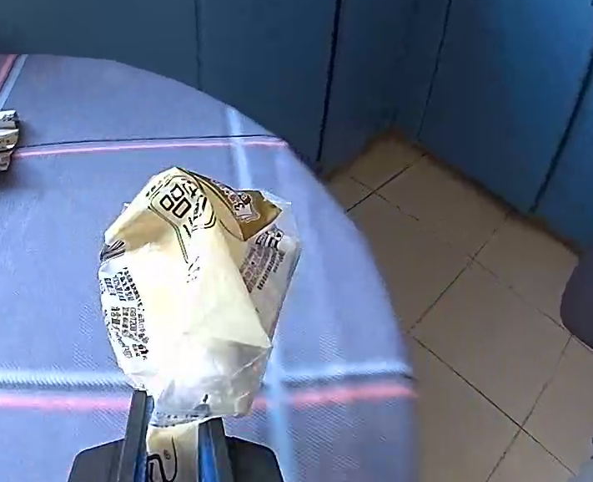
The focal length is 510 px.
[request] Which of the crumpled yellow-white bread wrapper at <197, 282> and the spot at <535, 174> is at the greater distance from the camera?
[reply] the spot at <535, 174>
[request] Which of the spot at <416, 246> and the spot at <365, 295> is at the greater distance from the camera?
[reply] the spot at <416, 246>
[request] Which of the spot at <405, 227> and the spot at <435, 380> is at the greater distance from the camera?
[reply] the spot at <405, 227>
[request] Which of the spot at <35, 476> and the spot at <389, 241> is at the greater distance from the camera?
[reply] the spot at <389, 241>
